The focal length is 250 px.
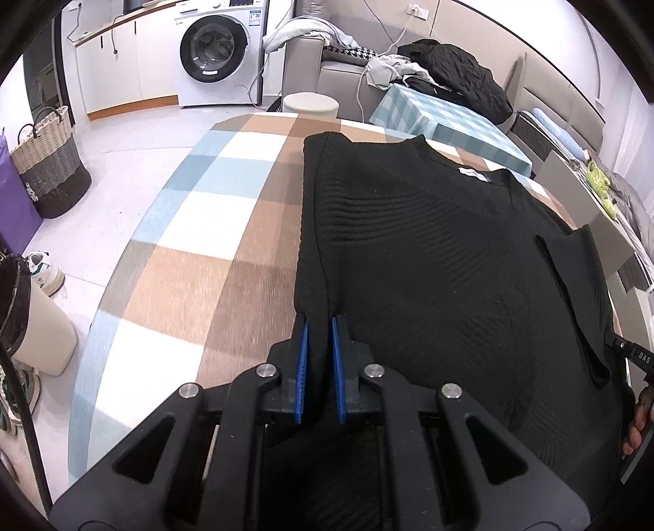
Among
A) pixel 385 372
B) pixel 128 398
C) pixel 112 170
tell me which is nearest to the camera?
pixel 385 372

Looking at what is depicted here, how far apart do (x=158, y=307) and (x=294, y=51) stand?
5.237 feet

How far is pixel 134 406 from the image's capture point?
10.7 centimetres

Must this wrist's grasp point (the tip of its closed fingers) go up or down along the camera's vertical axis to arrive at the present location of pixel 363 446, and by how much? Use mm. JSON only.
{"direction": "down", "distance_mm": 54}

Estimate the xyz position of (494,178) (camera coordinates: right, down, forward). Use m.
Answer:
(0.260, -0.117, 0.295)

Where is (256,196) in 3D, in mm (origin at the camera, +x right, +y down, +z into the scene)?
(-58, -58, 232)

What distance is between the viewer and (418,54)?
121.1 cm

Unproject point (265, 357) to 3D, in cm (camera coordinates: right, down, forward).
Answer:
(-3.3, 6.1, 14.6)

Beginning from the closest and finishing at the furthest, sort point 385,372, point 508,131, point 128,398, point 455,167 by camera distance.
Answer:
point 385,372, point 128,398, point 455,167, point 508,131

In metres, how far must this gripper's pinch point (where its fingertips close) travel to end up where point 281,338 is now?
0.04

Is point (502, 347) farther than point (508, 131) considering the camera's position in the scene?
No

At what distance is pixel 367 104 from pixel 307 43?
0.55 m

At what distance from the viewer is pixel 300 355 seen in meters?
0.08

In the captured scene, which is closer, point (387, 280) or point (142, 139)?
point (387, 280)

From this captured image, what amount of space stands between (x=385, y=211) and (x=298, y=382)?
163mm

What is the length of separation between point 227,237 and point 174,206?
0.07m

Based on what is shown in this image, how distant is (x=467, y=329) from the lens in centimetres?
14.1

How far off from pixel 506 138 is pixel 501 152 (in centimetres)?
40.4

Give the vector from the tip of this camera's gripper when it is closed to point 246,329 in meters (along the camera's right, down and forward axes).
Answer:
(-0.046, 0.012, 0.024)

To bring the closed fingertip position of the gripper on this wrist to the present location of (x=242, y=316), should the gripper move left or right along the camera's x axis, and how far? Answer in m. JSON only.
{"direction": "left", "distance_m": 0.050}

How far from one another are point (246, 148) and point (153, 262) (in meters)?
0.18

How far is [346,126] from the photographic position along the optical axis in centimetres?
36.0

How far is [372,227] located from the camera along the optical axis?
188mm

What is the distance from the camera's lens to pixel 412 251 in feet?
0.59

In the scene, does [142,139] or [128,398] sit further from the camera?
[142,139]

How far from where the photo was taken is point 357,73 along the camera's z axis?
1241 mm

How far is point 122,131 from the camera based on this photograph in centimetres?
136.5
